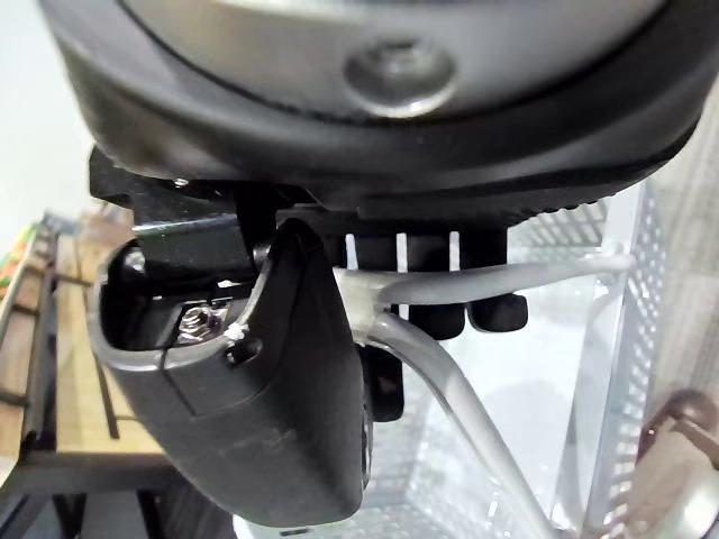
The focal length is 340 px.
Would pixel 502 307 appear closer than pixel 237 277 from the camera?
No

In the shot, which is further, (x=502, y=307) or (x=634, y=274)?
(x=634, y=274)

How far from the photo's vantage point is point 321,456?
0.065 metres

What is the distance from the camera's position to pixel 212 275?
0.202ft

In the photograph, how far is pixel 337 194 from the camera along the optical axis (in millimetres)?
63

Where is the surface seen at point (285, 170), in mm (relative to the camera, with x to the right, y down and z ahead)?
(-13, -17, 54)

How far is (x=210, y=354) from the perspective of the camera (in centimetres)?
4.7

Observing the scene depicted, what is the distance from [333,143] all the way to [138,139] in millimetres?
30

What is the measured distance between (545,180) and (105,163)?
83 mm

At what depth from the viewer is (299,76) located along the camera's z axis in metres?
0.045

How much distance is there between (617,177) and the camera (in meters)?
0.066

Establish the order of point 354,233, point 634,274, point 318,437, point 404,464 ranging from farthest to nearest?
point 404,464 → point 634,274 → point 354,233 → point 318,437

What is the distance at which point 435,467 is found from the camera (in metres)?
0.394

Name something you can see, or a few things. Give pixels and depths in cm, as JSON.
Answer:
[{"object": "basket", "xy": [634, 371], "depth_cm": 21.5}]

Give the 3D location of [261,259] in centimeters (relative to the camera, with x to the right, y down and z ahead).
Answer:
(-1.9, -0.3, 6.0)

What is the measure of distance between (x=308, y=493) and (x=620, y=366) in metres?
0.215

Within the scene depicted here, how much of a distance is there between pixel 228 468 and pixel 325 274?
0.130ft

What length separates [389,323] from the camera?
10.3 centimetres
